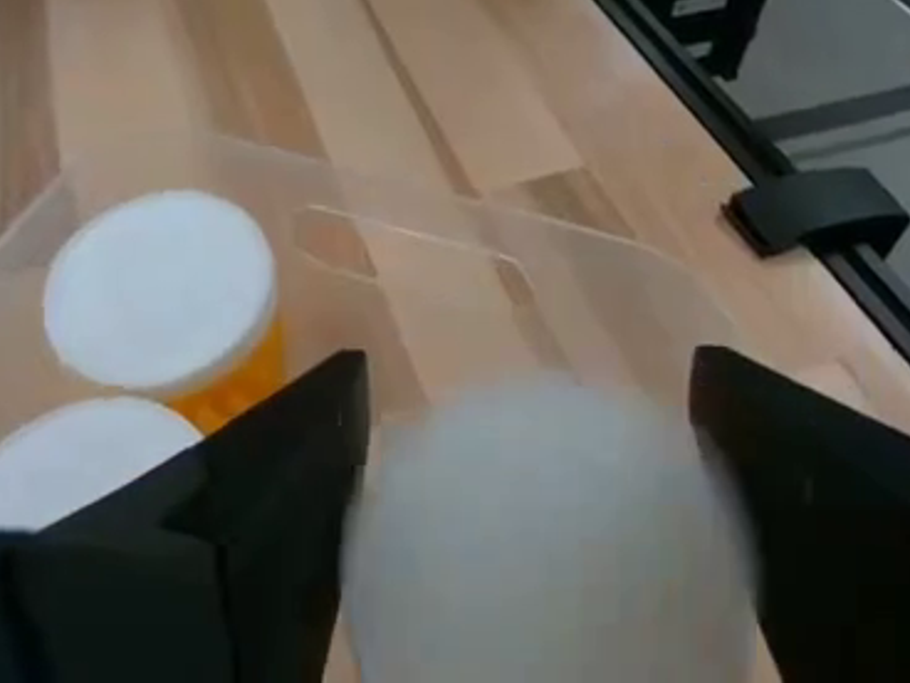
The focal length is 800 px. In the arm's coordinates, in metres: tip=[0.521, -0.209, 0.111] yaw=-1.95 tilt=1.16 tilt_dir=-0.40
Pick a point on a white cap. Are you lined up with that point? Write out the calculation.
White cap: pixel (159, 298)
Going straight down, the gripper lands at: (489, 660)
Offset right in the picture: about -0.067 m
Offset up in the picture: about 0.036 m
Picture right, in the arm's axes = (cos(yaw), sin(yaw)) = (cos(-1.95), sin(-1.95)) = (-0.370, -0.929)
Picture up, in the arm's axes = (-sin(yaw), cos(yaw)) = (0.929, -0.370)
Move = offset right * picture right + offset up * picture up = -0.067 * (-0.370, -0.929) + 0.036 * (0.929, -0.370) = (0.058, 0.049) m
Goal = tip + move = (0.521, -0.209) + (0.058, 0.049) = (0.579, -0.160) m
Length of the move = sqrt(0.058^2 + 0.049^2) = 0.076 m
Lined up (within 0.02 m)? 0.076 >= 0.02, so no
